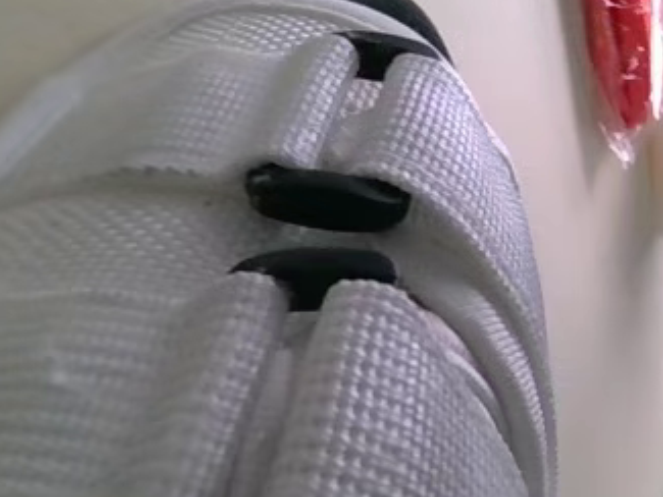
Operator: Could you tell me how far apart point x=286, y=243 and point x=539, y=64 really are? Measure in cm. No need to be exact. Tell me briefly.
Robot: Roughly 24 cm.
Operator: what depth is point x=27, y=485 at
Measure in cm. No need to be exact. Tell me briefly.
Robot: 9 cm, roughly.
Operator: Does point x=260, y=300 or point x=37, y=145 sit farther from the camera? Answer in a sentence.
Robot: Point x=37, y=145 lies farther out.
